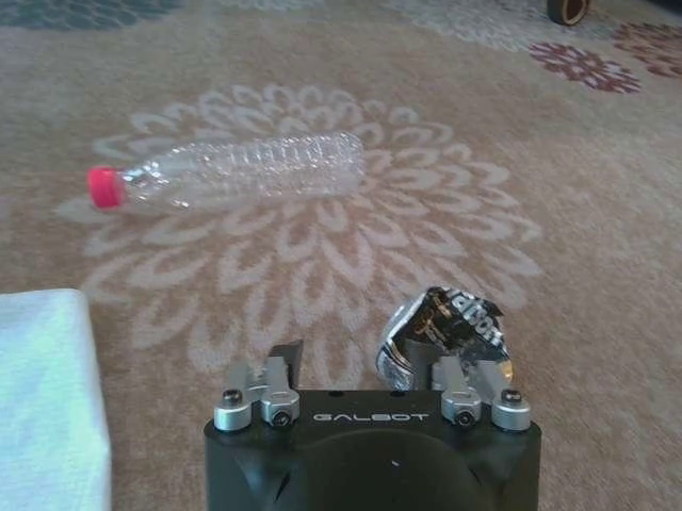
How long is the bottle please? Report lengths in meters. Round it. Answer: about 0.24 m
How far do you reckon the crumpled wrapper is from the bottle? Report lengths in meters. Round it. Answer: about 0.22 m
Which one is farther, camera-wise: the crumpled wrapper or the bottle? Answer: the bottle
